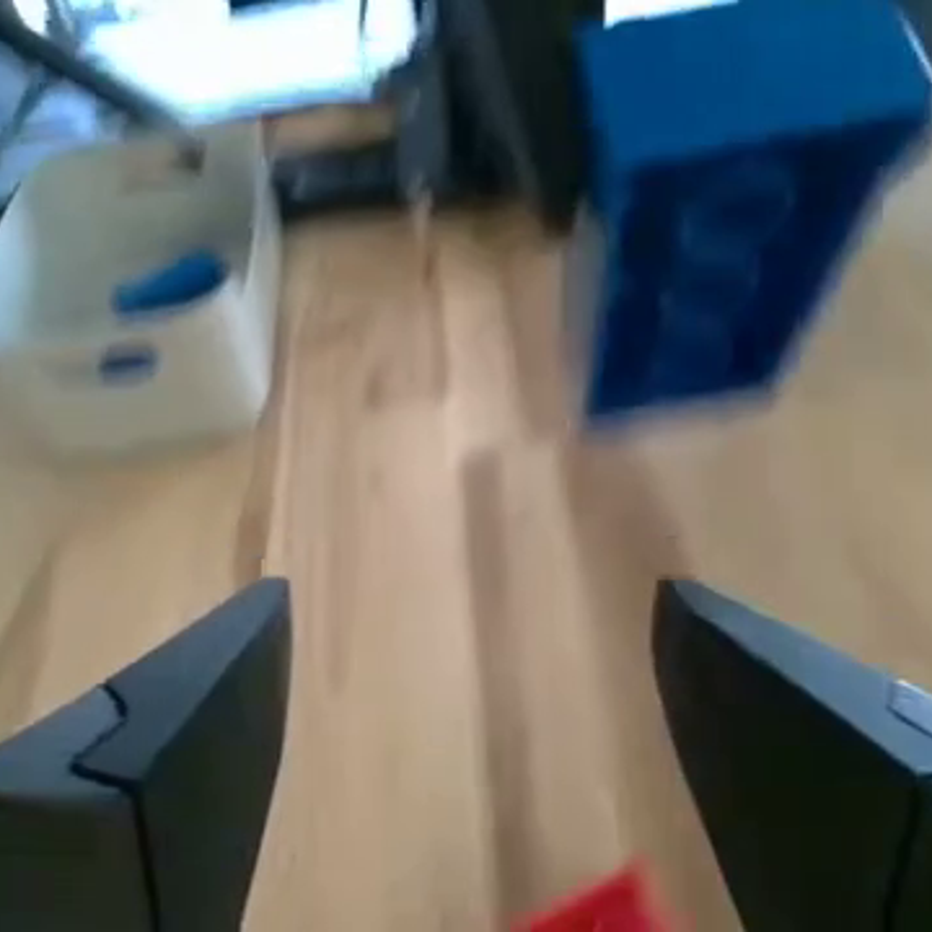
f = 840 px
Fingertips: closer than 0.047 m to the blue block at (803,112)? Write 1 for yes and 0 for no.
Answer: 0
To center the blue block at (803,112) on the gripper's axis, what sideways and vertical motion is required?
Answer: 0.040 m to the right and 0.061 m up
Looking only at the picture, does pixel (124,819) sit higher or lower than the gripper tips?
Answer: lower
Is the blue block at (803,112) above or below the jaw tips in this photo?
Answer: above
